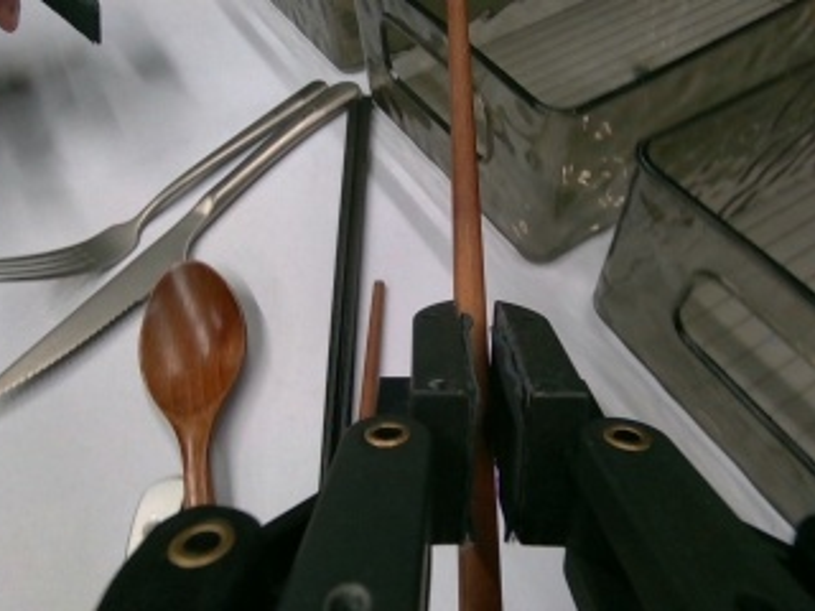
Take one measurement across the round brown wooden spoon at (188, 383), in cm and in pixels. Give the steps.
Physical span ≈ 3.2 cm
Opposite edges: (146, 383), (233, 383)
Span in pixels = 233 - 146 = 87 px
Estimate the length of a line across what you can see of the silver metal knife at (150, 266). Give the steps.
Physical span ≈ 21.7 cm
Opposite edges: (9, 391), (355, 87)
Span in pixels = √((355 - 9)² + (391 - 87)²) = 461 px
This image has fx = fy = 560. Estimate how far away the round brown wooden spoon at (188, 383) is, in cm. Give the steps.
Depth = focal length · physical span / span in pixels = 560 · 3.2 / 87 = 20.6 cm
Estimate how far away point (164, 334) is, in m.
0.207
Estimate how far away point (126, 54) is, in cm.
35.8
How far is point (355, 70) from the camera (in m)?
0.320
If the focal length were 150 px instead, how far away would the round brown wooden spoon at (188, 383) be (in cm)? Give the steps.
Depth = focal length · physical span / span in pixels = 150 · 3.2 / 87 = 5.5 cm
